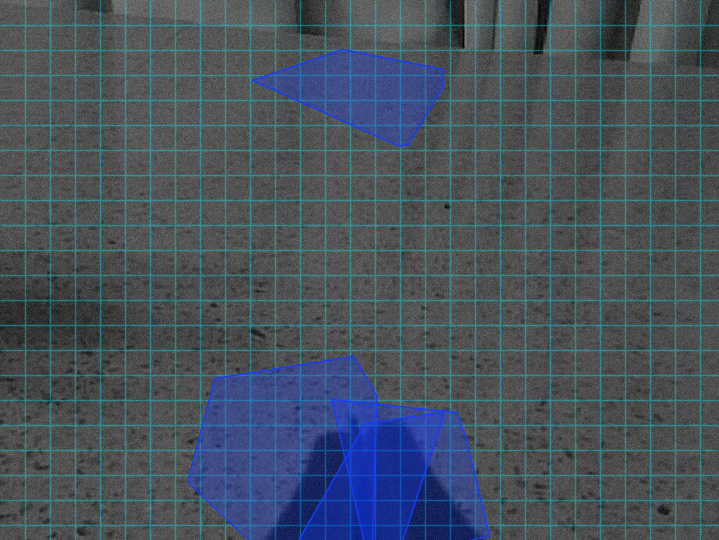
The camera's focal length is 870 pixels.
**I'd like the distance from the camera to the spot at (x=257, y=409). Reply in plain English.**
Roughly 24.1 centimeters.

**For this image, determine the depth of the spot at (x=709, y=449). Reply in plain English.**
It's about 23.7 centimeters away.

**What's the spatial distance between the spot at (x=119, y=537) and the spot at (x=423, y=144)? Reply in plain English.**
About 26.7 centimeters.

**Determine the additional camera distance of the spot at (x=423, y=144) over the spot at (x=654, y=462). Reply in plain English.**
Around 19.0 centimeters deeper.

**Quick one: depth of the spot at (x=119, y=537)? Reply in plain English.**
The camera is 20.0 centimeters from the spot at (x=119, y=537).

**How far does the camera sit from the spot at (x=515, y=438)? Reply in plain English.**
The depth is 23.7 centimeters.

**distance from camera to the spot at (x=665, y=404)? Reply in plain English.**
The depth is 25.3 centimeters.

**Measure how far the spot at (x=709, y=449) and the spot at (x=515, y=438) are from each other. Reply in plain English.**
~5.2 centimeters

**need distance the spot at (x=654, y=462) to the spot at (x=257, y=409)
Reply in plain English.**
Straight line: 10.6 centimeters.

